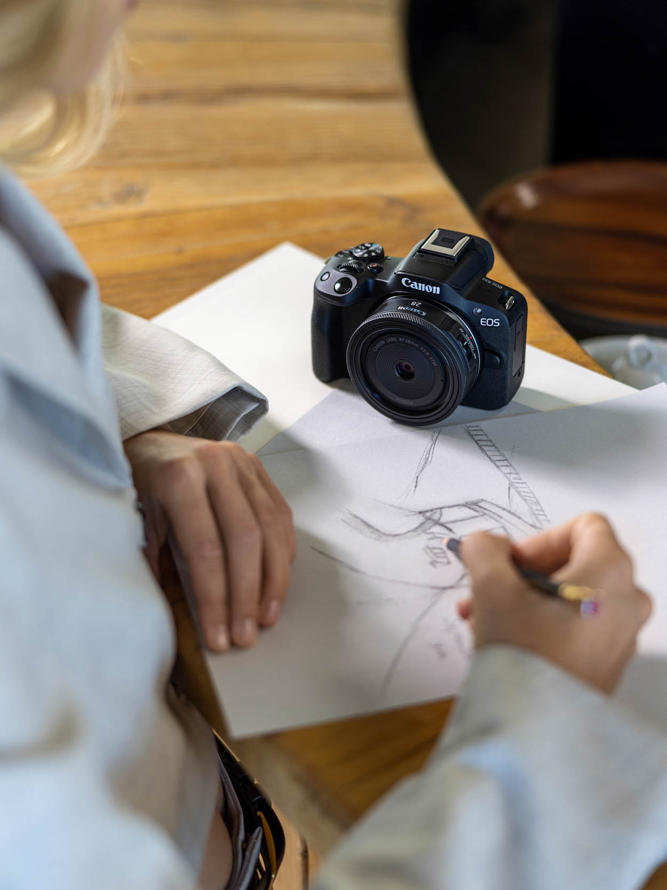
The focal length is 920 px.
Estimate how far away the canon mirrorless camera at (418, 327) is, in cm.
58.2
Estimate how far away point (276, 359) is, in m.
0.686
